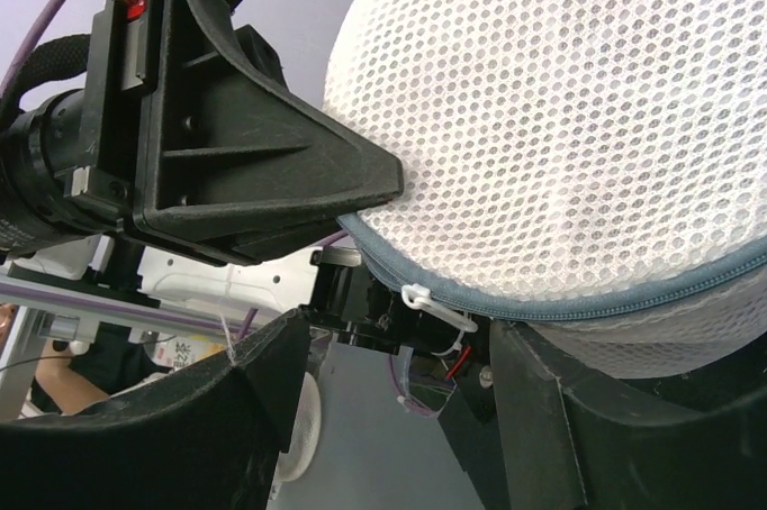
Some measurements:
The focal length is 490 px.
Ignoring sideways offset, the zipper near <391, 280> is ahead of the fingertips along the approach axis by 1.3 centimeters.
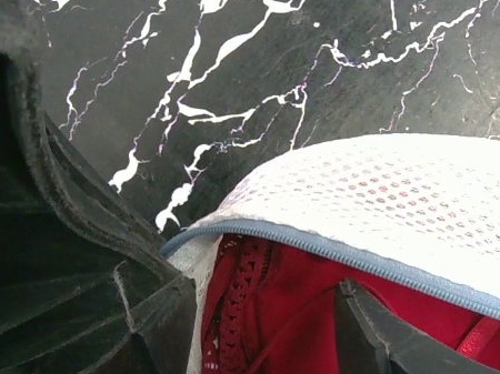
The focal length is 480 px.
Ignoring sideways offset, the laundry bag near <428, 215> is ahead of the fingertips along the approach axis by 1.2 centimeters.
